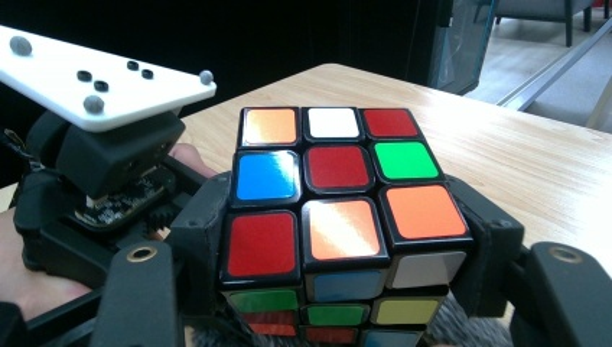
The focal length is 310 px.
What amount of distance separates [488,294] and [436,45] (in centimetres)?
146.0

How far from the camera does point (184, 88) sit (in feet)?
0.41

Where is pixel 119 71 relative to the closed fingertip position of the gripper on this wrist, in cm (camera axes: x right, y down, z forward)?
(-7.9, -4.5, 0.5)

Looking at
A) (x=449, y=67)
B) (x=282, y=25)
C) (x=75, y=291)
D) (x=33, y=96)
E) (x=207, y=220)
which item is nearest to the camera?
(x=207, y=220)

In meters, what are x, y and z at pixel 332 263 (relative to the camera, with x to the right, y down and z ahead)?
(0.006, 0.020, 0.068)

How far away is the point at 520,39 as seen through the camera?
2.68 meters

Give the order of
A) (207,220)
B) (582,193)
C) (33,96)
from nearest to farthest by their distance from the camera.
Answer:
(207,220) → (33,96) → (582,193)

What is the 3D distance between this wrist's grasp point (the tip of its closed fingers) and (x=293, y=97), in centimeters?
43.4

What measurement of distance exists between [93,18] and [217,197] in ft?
3.31

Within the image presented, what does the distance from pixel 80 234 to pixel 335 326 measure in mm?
98

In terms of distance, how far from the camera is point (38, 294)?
0.11 m

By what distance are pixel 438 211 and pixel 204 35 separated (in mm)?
1152

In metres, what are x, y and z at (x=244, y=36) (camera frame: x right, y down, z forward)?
(-0.225, -0.508, 1.166)

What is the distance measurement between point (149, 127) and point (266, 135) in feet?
0.17

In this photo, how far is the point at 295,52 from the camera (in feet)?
4.46

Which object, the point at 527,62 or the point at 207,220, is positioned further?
the point at 527,62

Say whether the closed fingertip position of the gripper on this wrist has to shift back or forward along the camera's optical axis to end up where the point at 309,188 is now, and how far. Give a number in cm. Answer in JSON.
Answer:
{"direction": "back", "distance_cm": 3.1}

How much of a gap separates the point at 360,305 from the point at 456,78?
6.150 feet

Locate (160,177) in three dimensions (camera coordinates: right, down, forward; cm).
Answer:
(-7.1, 0.2, 15.4)

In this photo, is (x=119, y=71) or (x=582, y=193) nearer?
(x=119, y=71)

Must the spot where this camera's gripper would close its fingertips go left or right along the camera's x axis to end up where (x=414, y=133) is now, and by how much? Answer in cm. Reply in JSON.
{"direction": "right", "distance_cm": 2.6}

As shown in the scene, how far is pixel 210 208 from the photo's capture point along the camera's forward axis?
2.91 inches

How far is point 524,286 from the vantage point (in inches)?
2.54

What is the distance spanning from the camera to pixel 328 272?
2.67 inches

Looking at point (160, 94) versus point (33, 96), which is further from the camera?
point (160, 94)

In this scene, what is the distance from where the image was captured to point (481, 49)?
171.8 centimetres

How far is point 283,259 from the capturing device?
2.73 inches
